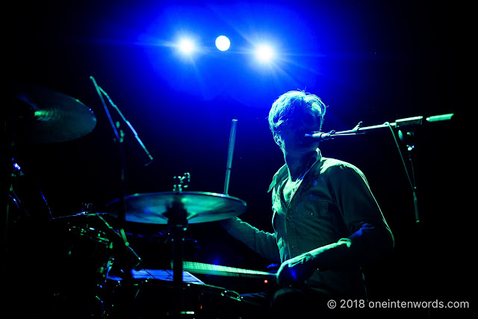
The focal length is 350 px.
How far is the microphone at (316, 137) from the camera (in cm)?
213.3
